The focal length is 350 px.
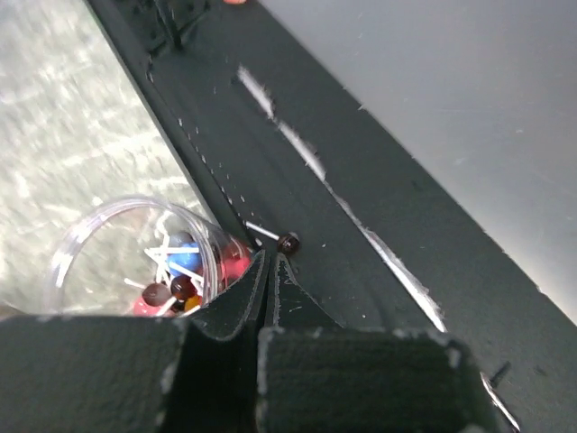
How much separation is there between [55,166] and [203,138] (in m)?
0.14

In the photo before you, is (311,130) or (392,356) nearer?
(392,356)

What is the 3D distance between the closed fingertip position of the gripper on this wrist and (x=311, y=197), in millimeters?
95

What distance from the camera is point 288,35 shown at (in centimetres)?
27.7

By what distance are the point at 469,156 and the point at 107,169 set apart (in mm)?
270

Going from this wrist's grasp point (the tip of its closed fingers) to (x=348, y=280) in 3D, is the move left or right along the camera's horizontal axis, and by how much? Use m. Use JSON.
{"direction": "right", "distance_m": 0.043}

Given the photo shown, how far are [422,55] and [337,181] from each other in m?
0.11

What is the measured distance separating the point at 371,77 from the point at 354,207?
0.10 m

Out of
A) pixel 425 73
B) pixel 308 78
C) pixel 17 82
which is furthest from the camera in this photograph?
pixel 17 82

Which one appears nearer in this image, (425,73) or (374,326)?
(374,326)

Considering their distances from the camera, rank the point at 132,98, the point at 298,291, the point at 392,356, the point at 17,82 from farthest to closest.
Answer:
the point at 17,82 > the point at 132,98 > the point at 298,291 > the point at 392,356

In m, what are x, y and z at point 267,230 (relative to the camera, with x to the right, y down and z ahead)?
(-0.013, 0.008, 0.237)

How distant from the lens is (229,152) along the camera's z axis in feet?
0.86

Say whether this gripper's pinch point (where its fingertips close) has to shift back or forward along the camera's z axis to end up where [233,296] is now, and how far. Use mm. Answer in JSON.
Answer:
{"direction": "back", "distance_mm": 55}

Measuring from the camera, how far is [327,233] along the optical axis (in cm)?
22.7

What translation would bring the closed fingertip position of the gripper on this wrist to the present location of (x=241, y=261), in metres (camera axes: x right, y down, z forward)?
(-0.020, 0.006, 0.046)

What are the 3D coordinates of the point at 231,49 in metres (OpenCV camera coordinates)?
(-0.046, -0.138, 0.287)

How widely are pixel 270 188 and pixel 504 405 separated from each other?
18.3 cm

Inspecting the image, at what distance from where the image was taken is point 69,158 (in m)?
0.30

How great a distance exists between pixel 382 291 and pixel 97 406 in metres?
0.20

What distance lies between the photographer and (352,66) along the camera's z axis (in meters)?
0.26

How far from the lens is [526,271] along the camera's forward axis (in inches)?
7.64

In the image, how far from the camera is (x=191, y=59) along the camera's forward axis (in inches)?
11.62

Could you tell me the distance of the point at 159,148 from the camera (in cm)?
28.2

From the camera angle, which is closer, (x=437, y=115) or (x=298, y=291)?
(x=298, y=291)

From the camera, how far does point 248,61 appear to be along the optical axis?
0.28m

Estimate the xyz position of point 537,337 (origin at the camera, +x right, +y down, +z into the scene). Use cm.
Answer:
(13.2, 6.3, 18.4)
